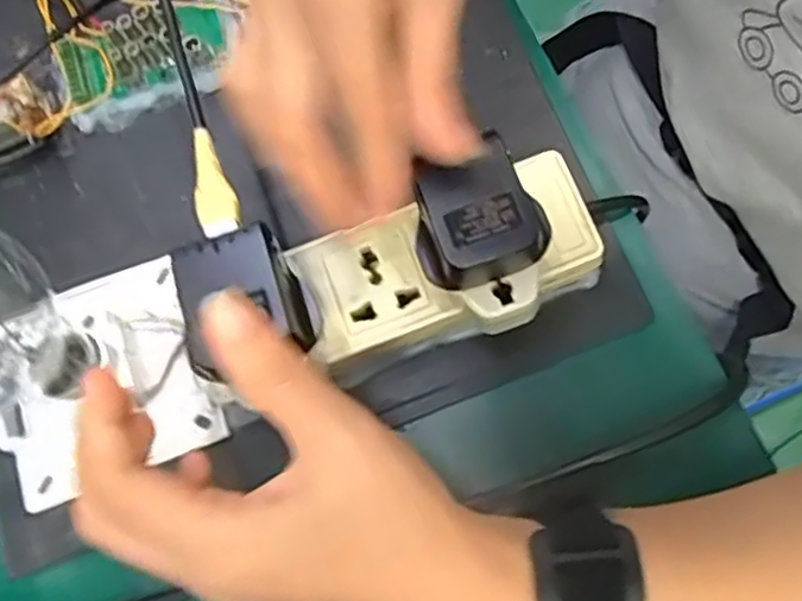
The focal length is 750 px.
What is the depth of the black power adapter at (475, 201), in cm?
26.8
